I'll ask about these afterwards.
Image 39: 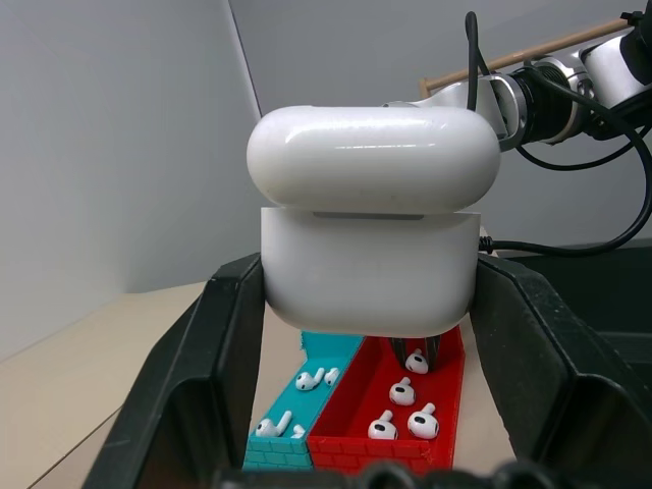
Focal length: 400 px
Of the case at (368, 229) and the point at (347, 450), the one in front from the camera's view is the case at (368, 229).
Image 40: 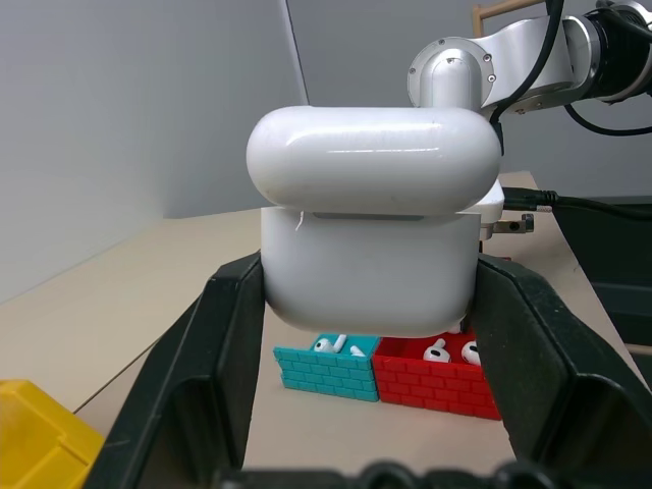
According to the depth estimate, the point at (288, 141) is 7.4 cm from the camera.
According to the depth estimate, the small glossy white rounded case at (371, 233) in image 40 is 8.6 cm from the camera.
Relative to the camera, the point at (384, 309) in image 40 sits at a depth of 8.9 cm.
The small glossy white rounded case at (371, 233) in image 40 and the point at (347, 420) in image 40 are 18.2 cm apart.
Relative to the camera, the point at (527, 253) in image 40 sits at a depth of 38.3 cm.
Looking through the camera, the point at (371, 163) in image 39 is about 7.4 cm away.
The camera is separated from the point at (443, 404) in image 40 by 22.3 cm.
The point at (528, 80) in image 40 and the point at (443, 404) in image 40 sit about 21.3 cm from each other.
